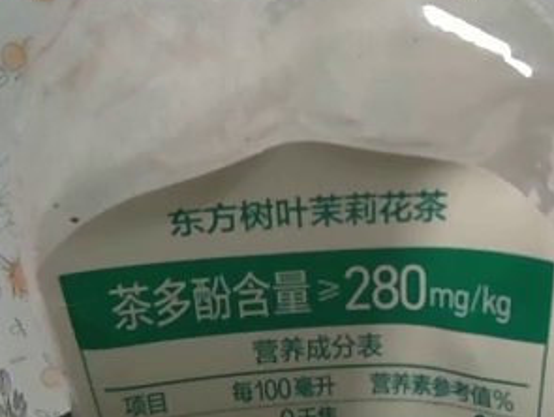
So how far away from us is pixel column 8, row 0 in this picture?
0.366 m
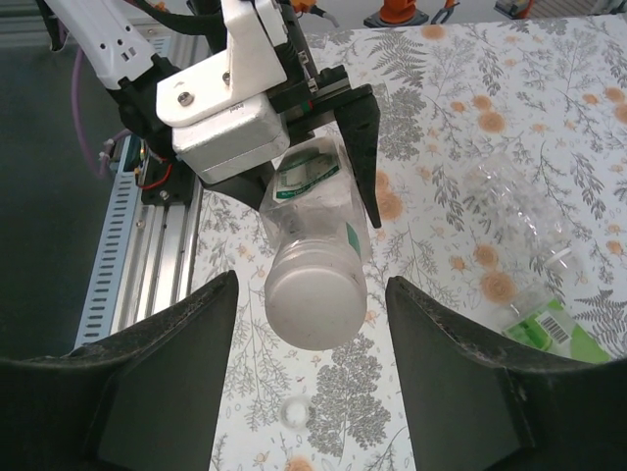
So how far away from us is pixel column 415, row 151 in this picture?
0.561 m
